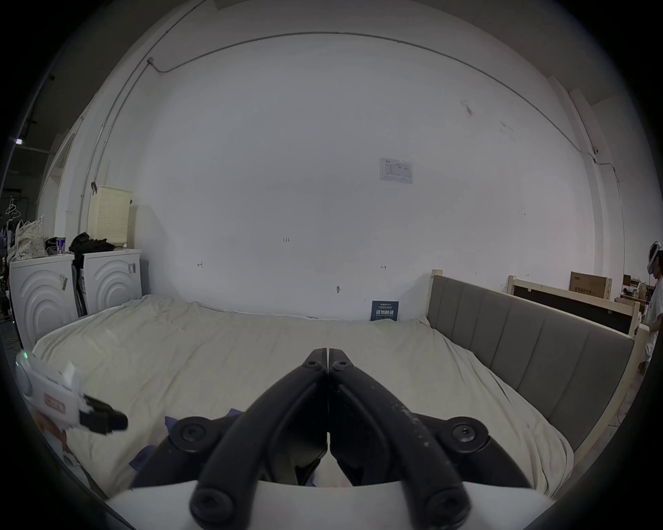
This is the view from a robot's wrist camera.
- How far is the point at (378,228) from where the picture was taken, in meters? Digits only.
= 1.181
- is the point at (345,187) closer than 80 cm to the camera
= no
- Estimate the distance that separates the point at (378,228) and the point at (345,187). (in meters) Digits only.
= 0.331
